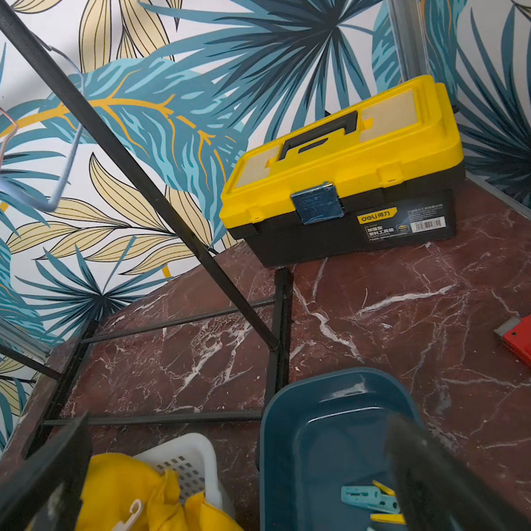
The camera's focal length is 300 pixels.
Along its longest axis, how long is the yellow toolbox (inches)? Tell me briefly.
Looks like 13.5 in.
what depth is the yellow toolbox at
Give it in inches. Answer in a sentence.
It's about 16.2 in away.
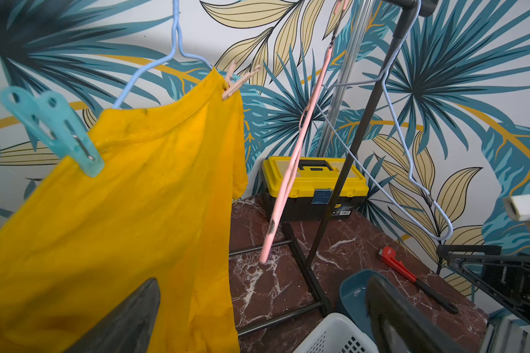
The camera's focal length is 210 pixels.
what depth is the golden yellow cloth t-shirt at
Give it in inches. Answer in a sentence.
It's about 5.3 in away.
